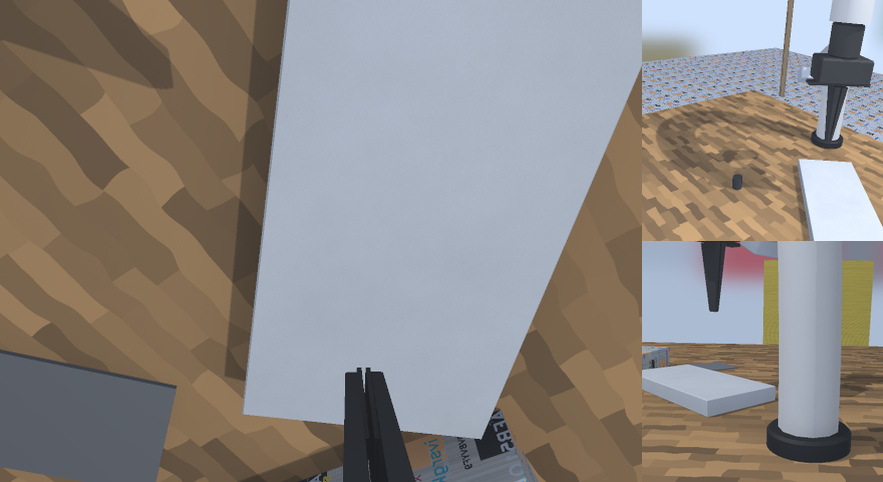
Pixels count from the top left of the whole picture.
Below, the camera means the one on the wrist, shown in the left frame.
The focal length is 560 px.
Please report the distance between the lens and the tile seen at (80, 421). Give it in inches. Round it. Approximately 12 inches.
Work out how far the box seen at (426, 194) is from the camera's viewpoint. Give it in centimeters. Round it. Approximately 22 centimeters.
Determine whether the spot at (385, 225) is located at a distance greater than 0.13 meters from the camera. Yes.
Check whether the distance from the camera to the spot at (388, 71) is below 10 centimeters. No.
